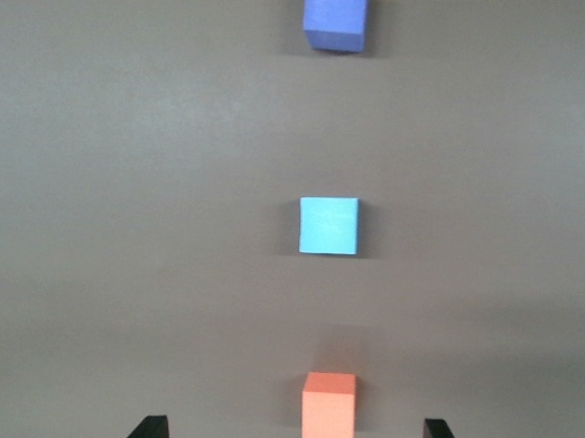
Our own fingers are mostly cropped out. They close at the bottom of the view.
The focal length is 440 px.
> Should the gripper go up or down in the onboard camera view so it's aimed squarely at the blue block at pixel x=330, y=219?
The answer is up.
> Report the depth value at the blue block at pixel x=330, y=219. Report lengths in inches. Roughly is fine.
That's 18 in.
> Should the end effector go left or right so it's aligned with the blue block at pixel x=330, y=219?
Right!
